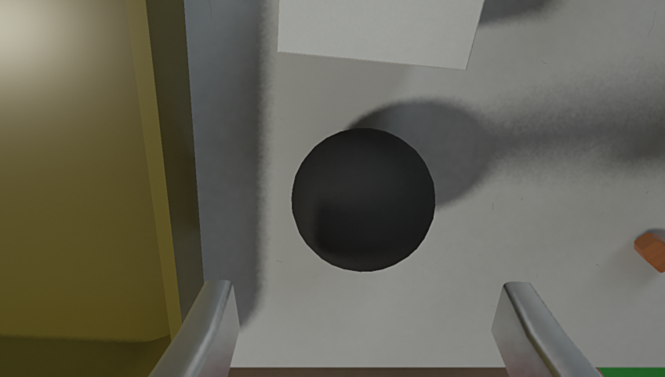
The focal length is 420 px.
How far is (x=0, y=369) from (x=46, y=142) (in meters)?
0.133

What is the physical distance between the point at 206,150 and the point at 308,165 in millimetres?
57

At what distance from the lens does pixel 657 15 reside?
164mm

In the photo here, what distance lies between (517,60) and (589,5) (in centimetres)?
3.1

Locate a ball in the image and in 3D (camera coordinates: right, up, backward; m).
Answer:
(363,199), at (0.010, -0.004, -0.141)

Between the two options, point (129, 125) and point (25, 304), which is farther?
point (25, 304)

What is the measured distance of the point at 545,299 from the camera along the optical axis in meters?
0.240

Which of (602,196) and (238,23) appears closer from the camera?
(238,23)

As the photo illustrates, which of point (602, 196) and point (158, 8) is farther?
point (602, 196)

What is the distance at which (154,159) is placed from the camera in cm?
14.5

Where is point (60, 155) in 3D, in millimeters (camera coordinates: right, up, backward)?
(-118, 14, -183)

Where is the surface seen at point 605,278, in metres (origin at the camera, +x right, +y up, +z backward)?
(0.151, -0.050, -0.233)

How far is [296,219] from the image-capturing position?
0.524ft

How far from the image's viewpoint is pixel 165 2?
0.137 meters

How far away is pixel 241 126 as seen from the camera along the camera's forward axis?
0.182 m

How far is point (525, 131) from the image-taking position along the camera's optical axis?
18.7 centimetres

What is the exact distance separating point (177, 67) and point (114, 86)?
33mm

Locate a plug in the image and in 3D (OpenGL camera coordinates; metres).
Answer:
(652, 250), at (0.160, -0.031, -0.211)

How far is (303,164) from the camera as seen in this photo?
0.523ft
